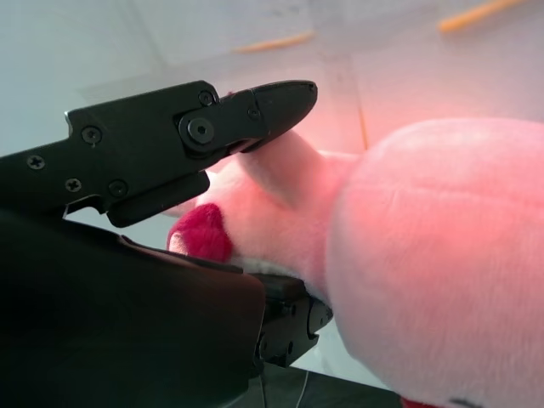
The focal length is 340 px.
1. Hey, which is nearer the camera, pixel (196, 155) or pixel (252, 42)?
pixel (196, 155)
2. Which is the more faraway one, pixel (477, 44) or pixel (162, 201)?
pixel (477, 44)
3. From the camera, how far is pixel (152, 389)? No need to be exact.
around 6 centimetres
